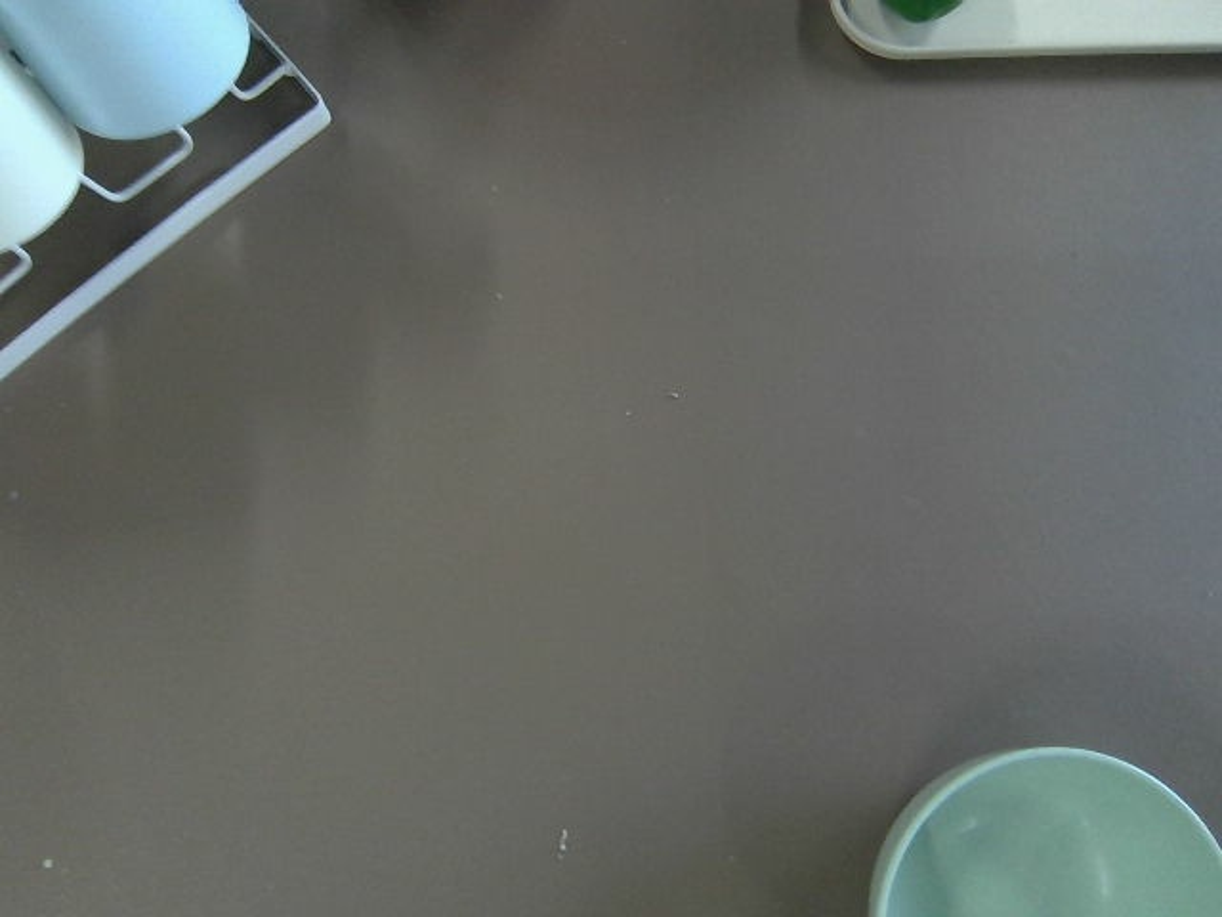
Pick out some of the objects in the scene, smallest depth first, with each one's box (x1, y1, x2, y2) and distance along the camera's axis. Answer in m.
- light blue cup: [0, 0, 250, 139]; 0.302 m
- white cup: [0, 48, 84, 250]; 0.306 m
- light green bowl: [871, 747, 1222, 917]; 0.368 m
- white wire rack: [0, 21, 330, 380]; 0.383 m

